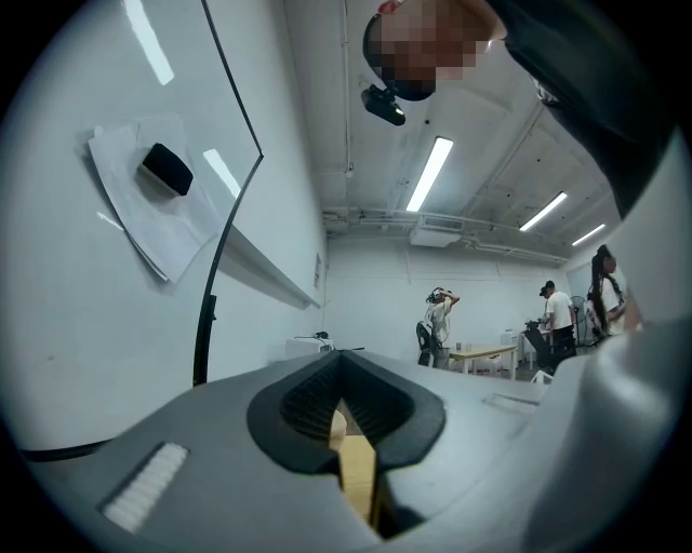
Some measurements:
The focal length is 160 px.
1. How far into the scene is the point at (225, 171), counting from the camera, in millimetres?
About 358 mm.
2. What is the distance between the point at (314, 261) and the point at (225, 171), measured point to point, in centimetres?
About 199.5 cm.
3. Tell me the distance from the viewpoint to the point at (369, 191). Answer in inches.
About 105.7 in.
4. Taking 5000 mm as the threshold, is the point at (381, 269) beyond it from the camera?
No.
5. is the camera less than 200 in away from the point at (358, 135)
Yes.
